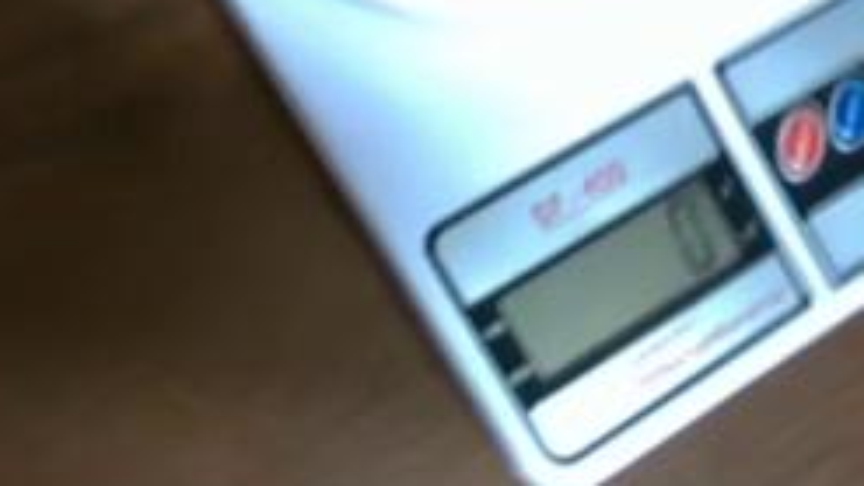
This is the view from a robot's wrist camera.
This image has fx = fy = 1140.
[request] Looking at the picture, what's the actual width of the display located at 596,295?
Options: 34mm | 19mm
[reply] 19mm
